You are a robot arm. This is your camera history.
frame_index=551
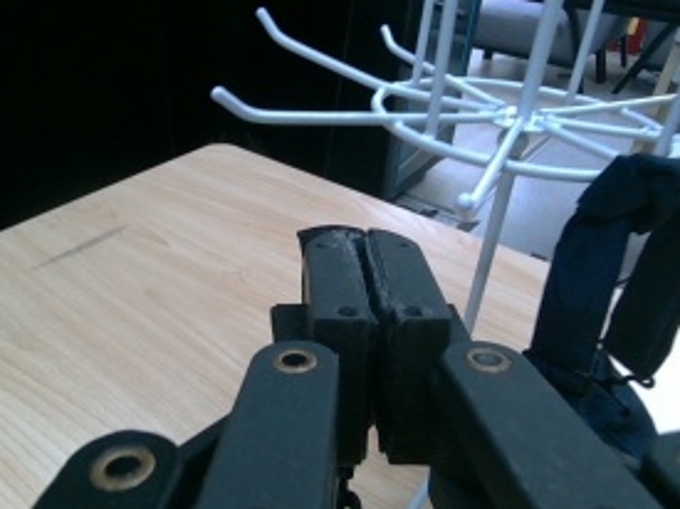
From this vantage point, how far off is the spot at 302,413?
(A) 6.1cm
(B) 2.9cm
(A)

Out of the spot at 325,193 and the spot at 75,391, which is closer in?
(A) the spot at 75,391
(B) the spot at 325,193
(A)

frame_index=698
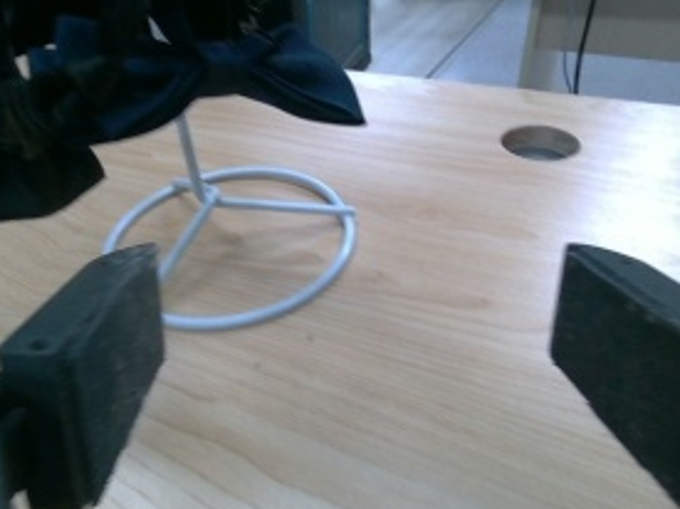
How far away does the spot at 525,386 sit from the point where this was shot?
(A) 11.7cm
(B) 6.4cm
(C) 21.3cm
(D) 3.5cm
(C)

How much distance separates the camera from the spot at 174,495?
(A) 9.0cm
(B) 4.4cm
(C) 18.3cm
(C)

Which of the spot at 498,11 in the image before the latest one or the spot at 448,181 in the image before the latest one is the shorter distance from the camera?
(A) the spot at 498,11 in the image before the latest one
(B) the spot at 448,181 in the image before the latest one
(B)

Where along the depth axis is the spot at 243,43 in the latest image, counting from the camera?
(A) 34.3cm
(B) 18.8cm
(B)

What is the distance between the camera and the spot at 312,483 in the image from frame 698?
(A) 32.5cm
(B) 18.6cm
(B)

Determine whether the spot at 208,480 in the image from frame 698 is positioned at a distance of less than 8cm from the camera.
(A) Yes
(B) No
(B)

